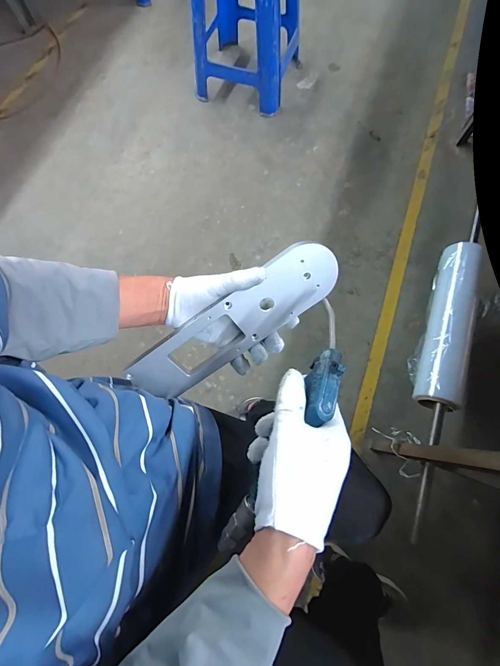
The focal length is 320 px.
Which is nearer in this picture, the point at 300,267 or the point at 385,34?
the point at 300,267

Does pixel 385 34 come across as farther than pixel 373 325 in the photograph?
Yes

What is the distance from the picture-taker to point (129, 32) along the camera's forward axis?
4.325 feet

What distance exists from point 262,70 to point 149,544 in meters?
1.304

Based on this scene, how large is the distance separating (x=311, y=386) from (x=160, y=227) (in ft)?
3.296

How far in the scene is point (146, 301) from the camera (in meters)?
0.391

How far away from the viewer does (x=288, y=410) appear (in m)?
0.272

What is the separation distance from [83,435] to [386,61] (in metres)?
1.526

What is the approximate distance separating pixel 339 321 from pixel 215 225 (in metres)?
0.538

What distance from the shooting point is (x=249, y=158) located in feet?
3.823

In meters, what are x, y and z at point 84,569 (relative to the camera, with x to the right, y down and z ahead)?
(-0.123, 0.175, 0.237)

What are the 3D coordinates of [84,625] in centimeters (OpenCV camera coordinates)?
(-13.0, 23.0, 25.1)

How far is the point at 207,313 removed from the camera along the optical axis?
0.399m

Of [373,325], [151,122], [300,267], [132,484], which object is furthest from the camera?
[151,122]

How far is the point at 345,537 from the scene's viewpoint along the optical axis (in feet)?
1.496

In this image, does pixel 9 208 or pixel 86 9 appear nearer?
pixel 9 208

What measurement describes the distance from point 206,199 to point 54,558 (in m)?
1.104

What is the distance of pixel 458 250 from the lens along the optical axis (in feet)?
2.685

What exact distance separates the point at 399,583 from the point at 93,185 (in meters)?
1.505

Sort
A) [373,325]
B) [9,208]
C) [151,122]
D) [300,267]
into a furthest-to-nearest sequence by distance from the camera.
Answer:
[151,122], [9,208], [373,325], [300,267]

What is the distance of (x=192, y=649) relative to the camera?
204 millimetres

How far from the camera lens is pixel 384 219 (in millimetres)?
1051

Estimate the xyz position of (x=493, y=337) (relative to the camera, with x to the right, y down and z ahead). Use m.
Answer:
(0.675, 0.014, 0.888)
